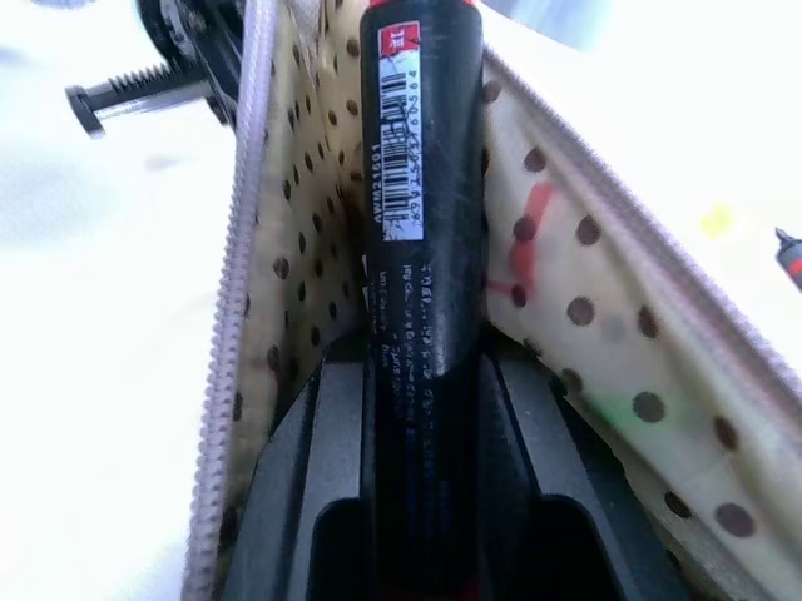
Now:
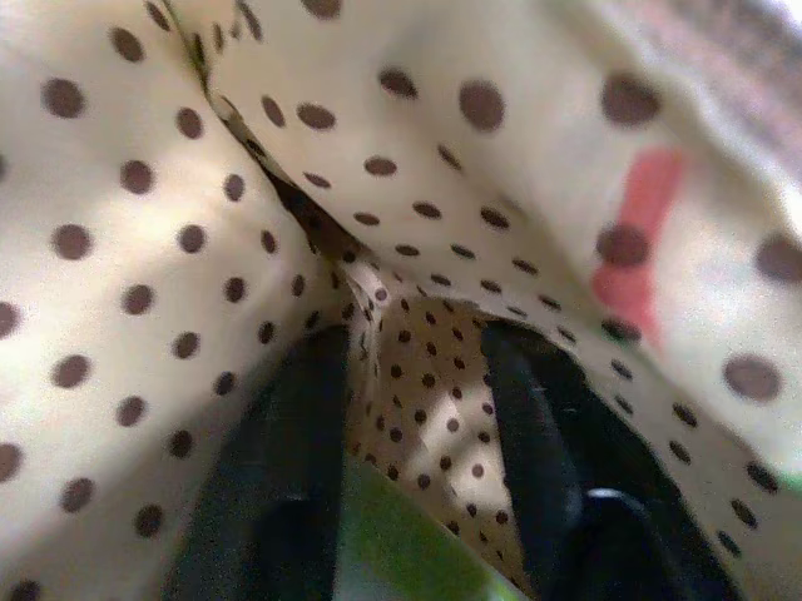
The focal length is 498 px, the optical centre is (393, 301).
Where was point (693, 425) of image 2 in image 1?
on the gripper
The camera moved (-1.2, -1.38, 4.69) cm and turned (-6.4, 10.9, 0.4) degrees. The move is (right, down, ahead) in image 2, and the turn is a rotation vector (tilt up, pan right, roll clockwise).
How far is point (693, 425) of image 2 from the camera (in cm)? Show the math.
Match in image 1: it moves with the camera, so can't triangulate
Estimated depth ≈ 6.5 cm
